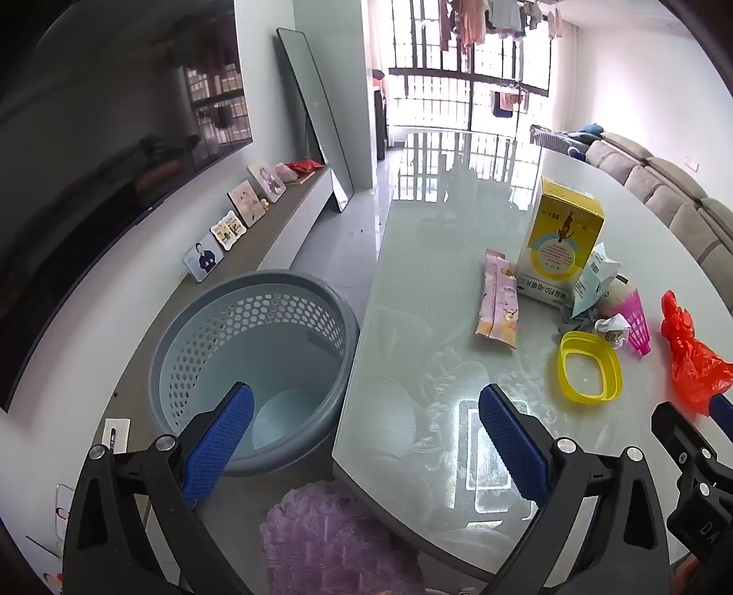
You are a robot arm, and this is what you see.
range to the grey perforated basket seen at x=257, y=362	16.9 in
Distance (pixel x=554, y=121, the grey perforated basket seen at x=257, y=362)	166.8 in
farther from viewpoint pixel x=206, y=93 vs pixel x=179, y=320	pixel x=206, y=93
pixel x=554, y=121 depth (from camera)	98.3 in
